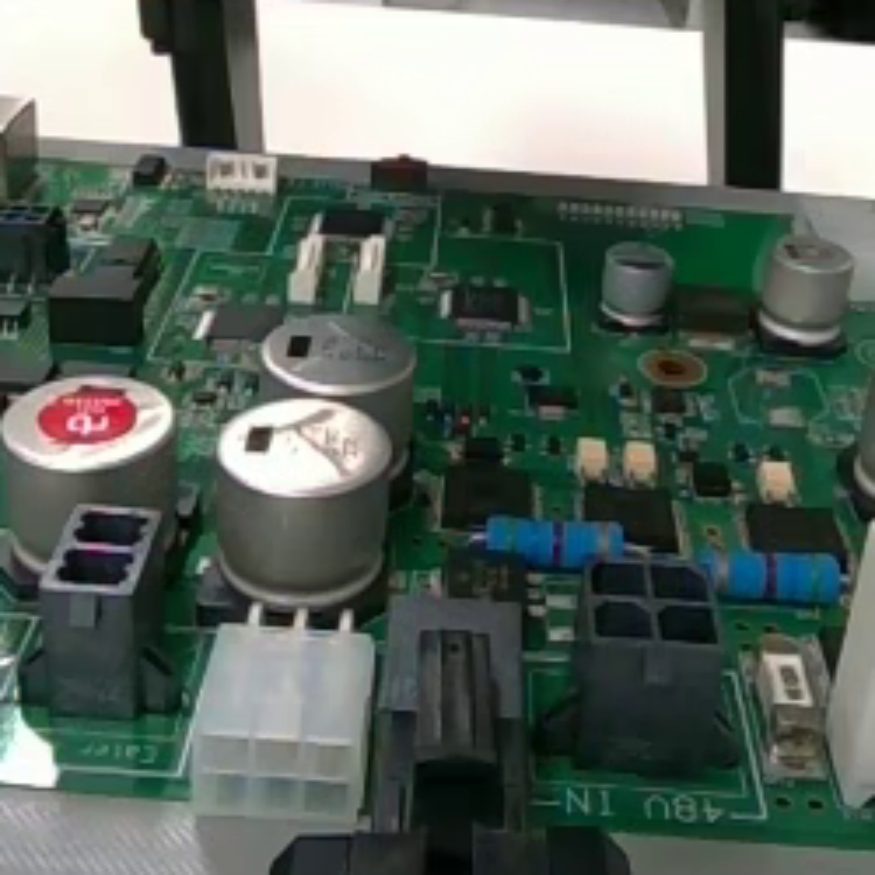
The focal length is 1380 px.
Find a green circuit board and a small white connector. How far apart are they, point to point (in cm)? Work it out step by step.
Green circuit board: pixel (740, 407), depth ≈ 18.9 cm
Small white connector: pixel (288, 726), depth ≈ 11.8 cm
Gap in the image plane ≈ 5.5 cm
Depth gap = 18.9 − 11.8 = 7.1 cm
Total distance = √(gap in the image plane² + depth gap²) = √(5.5² + 7.1²) = 9.0 cm
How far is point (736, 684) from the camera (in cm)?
13.8
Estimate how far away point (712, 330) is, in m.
0.21
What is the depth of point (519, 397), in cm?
18.7
